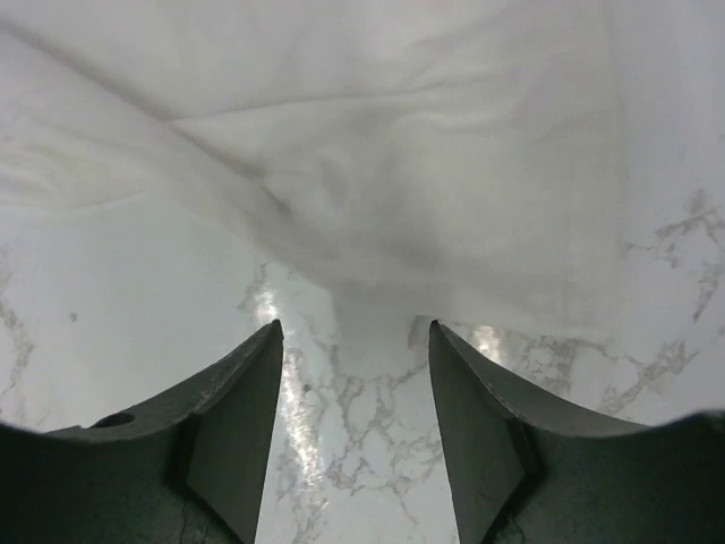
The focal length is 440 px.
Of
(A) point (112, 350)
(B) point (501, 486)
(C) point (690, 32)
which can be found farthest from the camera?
(A) point (112, 350)

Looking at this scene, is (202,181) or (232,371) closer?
(232,371)

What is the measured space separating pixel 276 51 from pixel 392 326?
5.14 inches

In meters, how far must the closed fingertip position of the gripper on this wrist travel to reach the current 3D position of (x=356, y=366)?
0.052

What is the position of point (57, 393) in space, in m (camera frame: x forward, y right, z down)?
(0.212, -0.147, 0.058)

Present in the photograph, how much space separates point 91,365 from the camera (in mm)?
209

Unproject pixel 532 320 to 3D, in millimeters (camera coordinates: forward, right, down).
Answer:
(188, 73, 20)

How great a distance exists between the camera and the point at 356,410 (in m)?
0.198

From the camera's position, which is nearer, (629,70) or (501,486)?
(501,486)

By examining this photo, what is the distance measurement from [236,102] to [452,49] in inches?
3.79

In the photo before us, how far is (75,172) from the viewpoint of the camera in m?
0.205

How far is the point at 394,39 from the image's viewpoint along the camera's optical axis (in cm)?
18.7

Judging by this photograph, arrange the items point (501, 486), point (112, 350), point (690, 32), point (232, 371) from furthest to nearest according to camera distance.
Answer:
point (112, 350)
point (690, 32)
point (232, 371)
point (501, 486)

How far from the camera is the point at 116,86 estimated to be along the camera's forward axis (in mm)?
201

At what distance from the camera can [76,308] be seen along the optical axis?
209mm

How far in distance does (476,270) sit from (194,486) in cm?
14.5

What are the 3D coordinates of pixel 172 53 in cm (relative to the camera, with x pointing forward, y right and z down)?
(19.7, -8.4, -9.9)

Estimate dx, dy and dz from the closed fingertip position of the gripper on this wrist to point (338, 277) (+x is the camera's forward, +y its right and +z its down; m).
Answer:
(0.046, -0.008, -0.019)

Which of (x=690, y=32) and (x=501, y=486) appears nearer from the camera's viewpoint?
(x=501, y=486)

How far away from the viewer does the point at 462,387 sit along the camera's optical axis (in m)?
0.102

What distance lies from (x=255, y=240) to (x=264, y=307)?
30 mm

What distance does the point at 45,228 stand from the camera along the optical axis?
0.208 m

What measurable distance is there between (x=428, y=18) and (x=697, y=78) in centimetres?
11.1

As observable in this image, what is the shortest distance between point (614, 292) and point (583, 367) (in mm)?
34

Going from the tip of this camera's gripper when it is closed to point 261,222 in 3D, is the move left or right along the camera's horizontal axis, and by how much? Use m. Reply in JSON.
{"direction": "left", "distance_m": 0.042}

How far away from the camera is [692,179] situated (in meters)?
0.178

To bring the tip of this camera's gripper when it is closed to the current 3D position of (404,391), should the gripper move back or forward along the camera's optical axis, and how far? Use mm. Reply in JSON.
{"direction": "forward", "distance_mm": 46}
